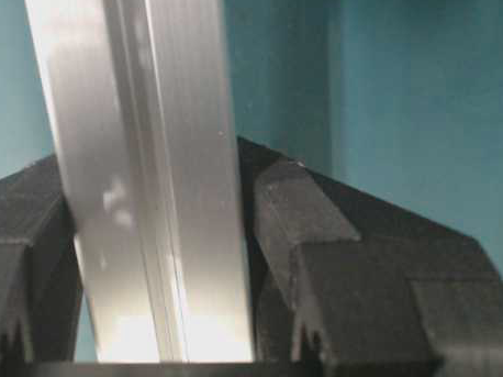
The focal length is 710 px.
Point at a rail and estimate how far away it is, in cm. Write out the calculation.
Pixel: (133, 114)
Endpoints: (49, 112), (230, 95)
Size in pixels = √((230 - 49)² + (112 - 95)²) = 182 px
Actual size ≈ 2.9 cm
Depth = focal length × actual size / size in pixels = 710 × 2.9 / 182 = 11.3 cm
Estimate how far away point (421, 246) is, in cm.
8.8
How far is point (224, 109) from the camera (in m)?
0.115
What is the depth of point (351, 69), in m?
0.195
